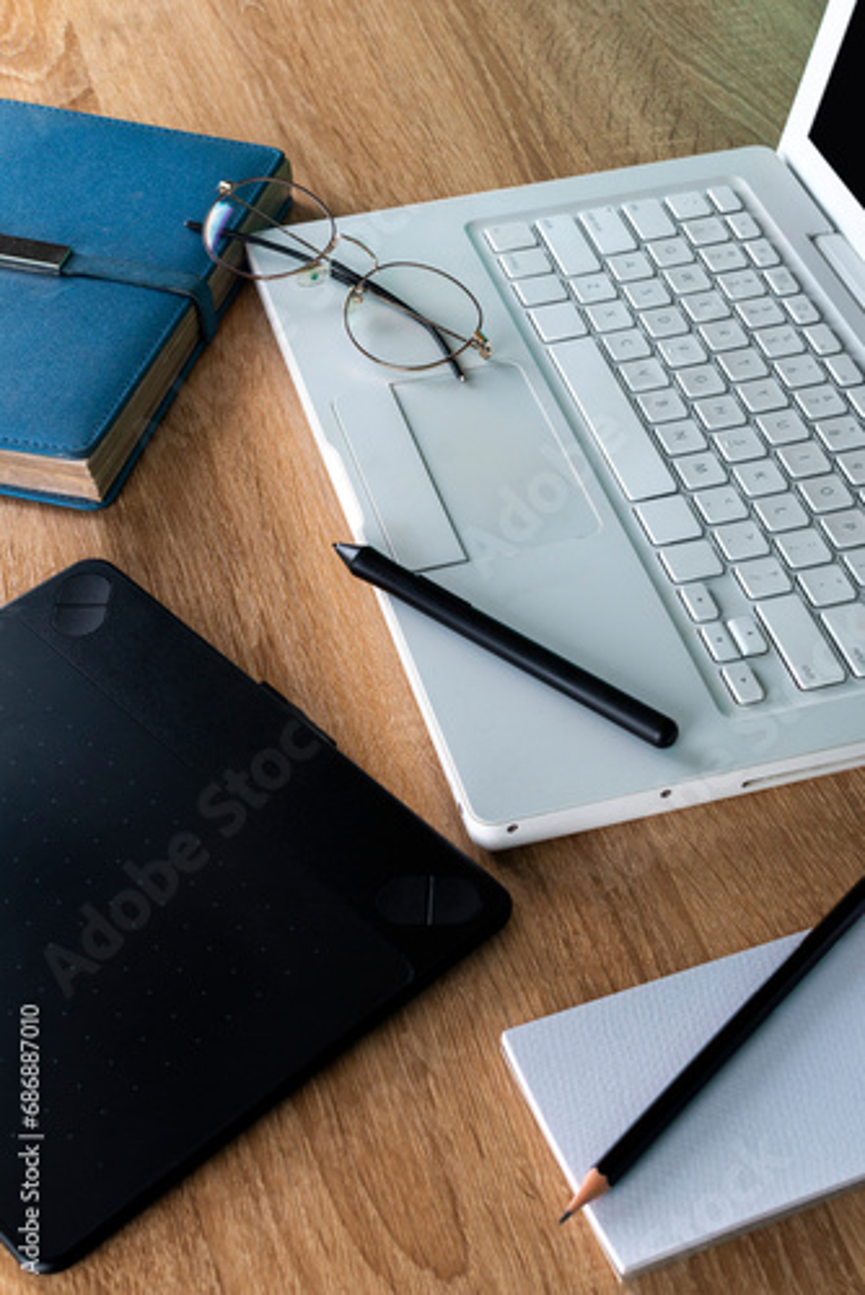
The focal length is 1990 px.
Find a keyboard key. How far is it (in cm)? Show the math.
Pixel: (612, 420)
Opposite edges: (565, 343), (656, 495)
Apparent size = √((656 - 565)² + (495 - 343)²) = 177 px
Physical size ≈ 6.5 cm
Depth = focal length × physical size / apparent size = 1990 × 6.5 / 177 = 73.1 cm
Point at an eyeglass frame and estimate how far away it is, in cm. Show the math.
Pixel: (343, 273)
Opposite edges: (216, 200), (488, 358)
Apparent size = √((488 - 216)² + (358 - 200)²) = 315 px
Physical size ≈ 12.1 cm
Depth = focal length × physical size / apparent size = 1990 × 12.1 / 315 = 76.4 cm
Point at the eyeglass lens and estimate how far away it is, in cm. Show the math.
Pixel: (410, 317)
Opposite edges: (345, 314), (480, 319)
Apparent size = √((480 - 345)² + (319 - 314)²) = 135 px
Physical size ≈ 5.1 cm
Depth = focal length × physical size / apparent size = 1990 × 5.1 / 135 = 75.2 cm
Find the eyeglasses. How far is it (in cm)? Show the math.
Pixel: (374, 293)
Opposite edges: (216, 203), (488, 356)
Apparent size = √((488 - 216)² + (356 - 203)²) = 312 px
Physical size ≈ 12.0 cm
Depth = focal length × physical size / apparent size = 1990 × 12.0 / 312 = 76.5 cm
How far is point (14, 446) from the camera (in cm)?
69.7
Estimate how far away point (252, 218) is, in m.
0.782
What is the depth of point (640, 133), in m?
0.881
